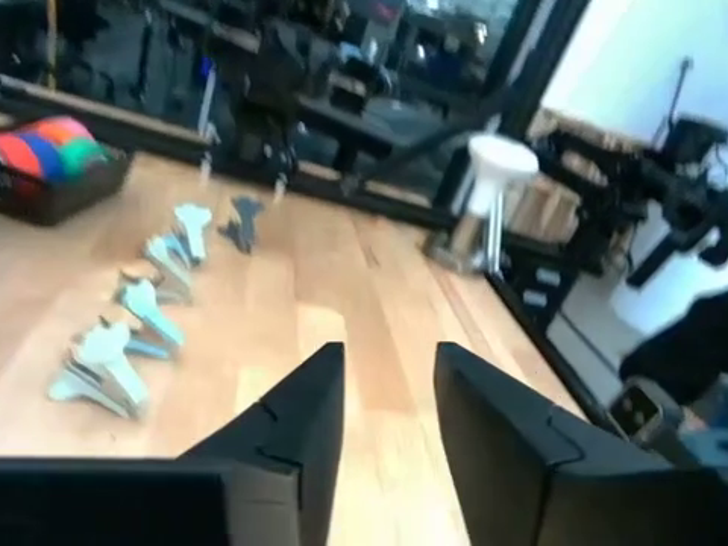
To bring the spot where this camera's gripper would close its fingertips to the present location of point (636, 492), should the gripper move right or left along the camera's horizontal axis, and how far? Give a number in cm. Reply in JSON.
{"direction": "right", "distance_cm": 1.9}

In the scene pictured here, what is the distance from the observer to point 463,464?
3.42 inches

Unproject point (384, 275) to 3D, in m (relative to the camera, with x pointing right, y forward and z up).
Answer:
(0.024, 0.592, -0.003)

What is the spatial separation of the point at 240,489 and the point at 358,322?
0.444 m

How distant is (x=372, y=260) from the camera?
62.1 centimetres

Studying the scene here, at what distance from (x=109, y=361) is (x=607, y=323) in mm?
3545

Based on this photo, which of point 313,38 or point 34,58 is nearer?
point 313,38

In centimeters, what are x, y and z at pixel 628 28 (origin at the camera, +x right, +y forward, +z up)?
(165.6, 313.8, 153.7)

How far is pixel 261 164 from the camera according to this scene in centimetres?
70.5

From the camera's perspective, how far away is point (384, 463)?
0.329m

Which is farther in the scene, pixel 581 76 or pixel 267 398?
pixel 581 76

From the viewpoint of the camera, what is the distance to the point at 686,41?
3.170m

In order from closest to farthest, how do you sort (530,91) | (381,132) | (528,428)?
1. (528,428)
2. (530,91)
3. (381,132)

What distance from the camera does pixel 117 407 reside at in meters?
0.286

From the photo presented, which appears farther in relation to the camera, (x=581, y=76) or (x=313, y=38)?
(x=581, y=76)

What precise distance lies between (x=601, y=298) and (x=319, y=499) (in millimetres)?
4080

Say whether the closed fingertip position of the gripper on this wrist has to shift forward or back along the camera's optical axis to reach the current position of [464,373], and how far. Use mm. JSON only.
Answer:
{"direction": "back", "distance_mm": 22}

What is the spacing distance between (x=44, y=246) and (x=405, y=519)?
0.361m

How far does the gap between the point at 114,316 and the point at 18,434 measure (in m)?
0.094

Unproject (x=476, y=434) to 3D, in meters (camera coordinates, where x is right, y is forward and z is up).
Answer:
(0.018, 0.080, -0.026)

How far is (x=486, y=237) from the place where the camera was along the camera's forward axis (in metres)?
0.699

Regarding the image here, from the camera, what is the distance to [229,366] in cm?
35.7

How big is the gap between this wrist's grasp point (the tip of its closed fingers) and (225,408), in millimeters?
242

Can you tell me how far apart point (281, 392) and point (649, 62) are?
3.912 meters

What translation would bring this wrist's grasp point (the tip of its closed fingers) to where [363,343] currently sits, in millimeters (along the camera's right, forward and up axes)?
(-7, 337, -44)

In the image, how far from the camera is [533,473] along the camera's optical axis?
0.062 metres

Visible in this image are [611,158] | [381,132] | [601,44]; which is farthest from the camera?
[601,44]
